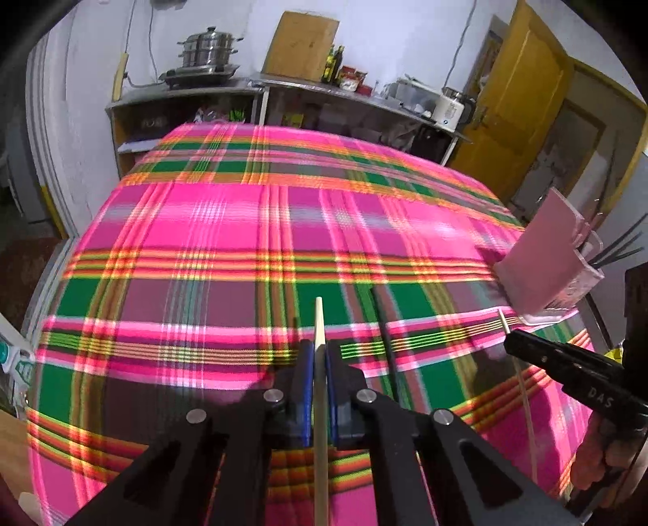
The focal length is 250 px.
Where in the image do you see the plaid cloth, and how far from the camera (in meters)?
(227,219), 0.207 meters

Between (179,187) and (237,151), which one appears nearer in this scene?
(179,187)

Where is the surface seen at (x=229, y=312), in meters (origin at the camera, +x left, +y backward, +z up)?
(0.060, -0.154, -0.019)

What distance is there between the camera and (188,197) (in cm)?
21.5

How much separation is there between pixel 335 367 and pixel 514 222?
1.912 ft

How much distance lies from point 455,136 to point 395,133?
1.359ft

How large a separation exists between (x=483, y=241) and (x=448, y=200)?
9.8 cm

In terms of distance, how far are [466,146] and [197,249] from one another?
5.303 feet

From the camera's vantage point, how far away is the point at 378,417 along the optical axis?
0.07 metres

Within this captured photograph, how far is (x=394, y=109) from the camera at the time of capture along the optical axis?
3.077ft

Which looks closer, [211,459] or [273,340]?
[211,459]

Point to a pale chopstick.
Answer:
[320,324]

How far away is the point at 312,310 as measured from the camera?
0.562 feet

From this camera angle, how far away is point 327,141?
1.307 feet

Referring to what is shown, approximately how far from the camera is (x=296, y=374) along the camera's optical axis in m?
0.09

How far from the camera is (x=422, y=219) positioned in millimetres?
289

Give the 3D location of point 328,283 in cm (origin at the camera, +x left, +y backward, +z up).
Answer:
(-0.5, -19.0, -0.1)

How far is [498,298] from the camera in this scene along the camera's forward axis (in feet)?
0.77

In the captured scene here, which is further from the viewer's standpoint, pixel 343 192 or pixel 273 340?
pixel 343 192
